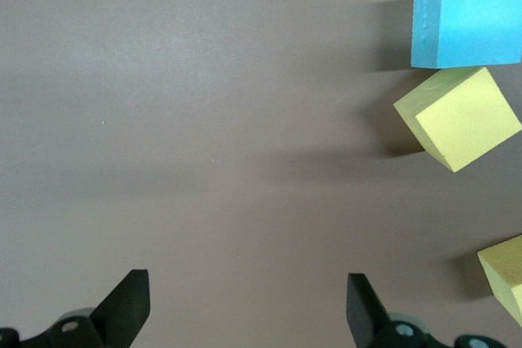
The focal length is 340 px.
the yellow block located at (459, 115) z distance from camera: 26.0 cm
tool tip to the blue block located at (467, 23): 23.7 cm
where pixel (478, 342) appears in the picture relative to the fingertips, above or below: below
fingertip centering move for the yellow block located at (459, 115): right 15.7 cm / up 9.1 cm
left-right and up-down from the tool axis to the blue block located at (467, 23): right 15.3 cm / up 15.5 cm
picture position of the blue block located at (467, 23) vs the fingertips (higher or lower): higher
